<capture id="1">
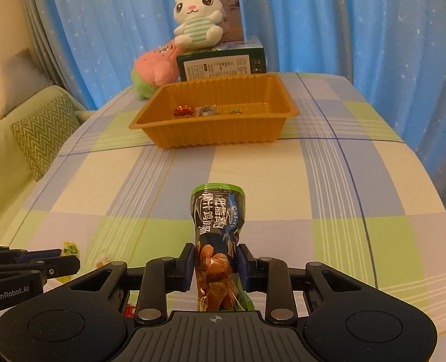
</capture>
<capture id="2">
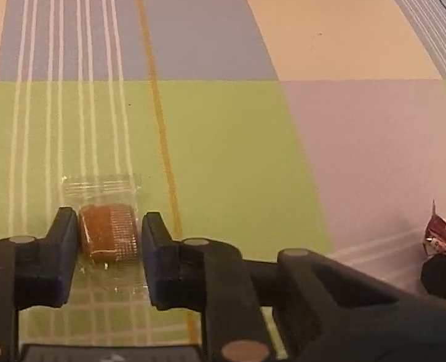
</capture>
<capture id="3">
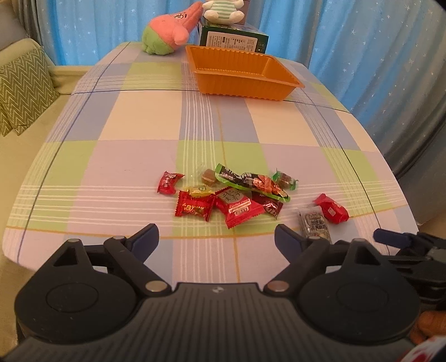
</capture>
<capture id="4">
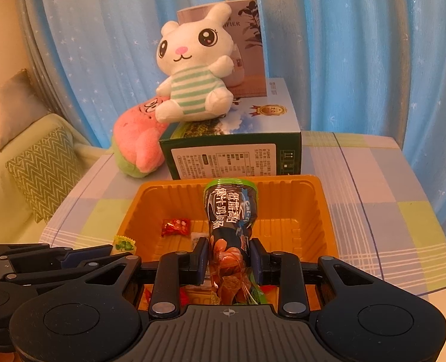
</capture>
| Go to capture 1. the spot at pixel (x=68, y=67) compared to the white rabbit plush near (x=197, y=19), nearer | The white rabbit plush near (x=197, y=19) |
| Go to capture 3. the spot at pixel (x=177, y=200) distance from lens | 260 millimetres |
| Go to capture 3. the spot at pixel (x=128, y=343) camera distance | 35 millimetres |
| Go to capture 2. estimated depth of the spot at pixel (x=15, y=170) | 173 millimetres |
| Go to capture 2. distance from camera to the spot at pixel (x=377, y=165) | 242 millimetres |
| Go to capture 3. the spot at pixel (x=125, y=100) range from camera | 402 millimetres |
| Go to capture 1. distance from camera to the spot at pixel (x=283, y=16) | 606 millimetres |
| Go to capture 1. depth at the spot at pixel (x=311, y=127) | 409 millimetres |
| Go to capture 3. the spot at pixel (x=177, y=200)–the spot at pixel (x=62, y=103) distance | 1124 millimetres |
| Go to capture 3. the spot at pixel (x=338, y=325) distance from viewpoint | 38 millimetres |
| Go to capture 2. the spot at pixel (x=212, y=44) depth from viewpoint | 246 millimetres |
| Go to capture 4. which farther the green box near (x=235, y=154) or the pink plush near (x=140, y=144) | The pink plush |
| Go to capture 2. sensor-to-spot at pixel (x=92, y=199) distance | 181 millimetres |
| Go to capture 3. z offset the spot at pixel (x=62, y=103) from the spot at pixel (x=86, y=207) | 642 millimetres |
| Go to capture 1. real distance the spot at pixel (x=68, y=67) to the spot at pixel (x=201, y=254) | 1577 millimetres |
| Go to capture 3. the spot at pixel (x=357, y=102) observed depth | 939 millimetres |
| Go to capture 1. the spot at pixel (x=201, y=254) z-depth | 129 millimetres |
